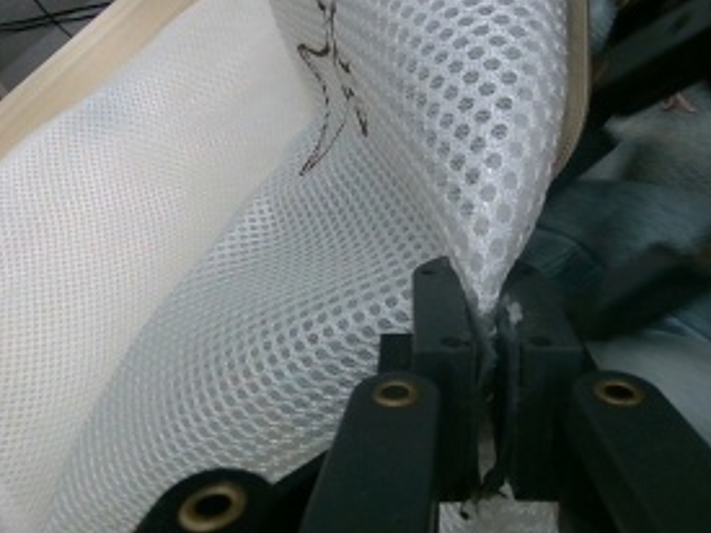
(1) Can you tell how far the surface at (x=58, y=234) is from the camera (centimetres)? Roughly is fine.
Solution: 33 cm
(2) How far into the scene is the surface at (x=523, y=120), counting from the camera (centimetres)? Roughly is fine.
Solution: 10 cm
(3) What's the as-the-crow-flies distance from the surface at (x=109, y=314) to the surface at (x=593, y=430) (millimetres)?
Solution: 277 mm
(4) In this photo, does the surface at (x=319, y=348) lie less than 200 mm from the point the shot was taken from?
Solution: Yes
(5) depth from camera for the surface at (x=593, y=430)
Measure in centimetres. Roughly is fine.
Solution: 6 cm
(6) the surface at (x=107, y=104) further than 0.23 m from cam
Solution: Yes
